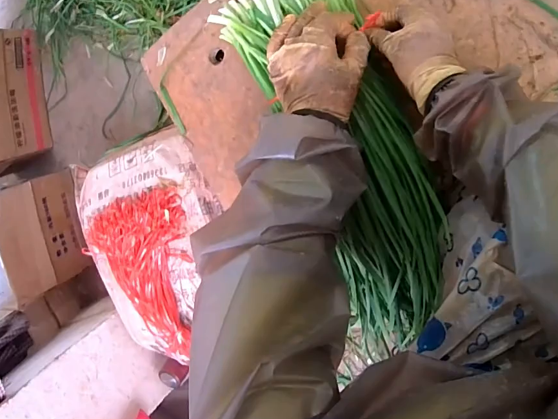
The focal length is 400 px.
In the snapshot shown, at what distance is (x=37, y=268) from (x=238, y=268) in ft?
3.001

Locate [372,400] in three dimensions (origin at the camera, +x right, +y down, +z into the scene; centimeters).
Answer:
(7.1, 15.0, 28.0)

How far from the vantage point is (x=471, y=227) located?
33.2 centimetres

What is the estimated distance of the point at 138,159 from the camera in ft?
2.495

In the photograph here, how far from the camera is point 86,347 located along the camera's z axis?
798 millimetres

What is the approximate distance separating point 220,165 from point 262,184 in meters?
0.197

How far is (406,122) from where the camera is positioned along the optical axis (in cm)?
38.2

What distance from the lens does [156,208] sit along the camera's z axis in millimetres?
710

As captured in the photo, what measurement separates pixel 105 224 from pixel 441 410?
716mm

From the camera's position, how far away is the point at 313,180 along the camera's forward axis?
0.336 metres

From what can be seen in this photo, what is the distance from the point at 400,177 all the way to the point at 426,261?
95 mm

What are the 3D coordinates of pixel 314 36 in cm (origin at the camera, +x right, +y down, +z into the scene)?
(2.7, -16.1, 34.2)

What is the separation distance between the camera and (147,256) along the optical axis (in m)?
0.748

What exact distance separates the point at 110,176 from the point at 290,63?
578 mm

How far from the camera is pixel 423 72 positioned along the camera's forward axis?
0.319m

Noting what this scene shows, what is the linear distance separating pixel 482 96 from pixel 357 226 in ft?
0.656

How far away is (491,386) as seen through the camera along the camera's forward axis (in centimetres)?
24.4

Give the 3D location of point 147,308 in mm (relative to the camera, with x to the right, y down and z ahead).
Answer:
(-282, 196, 780)
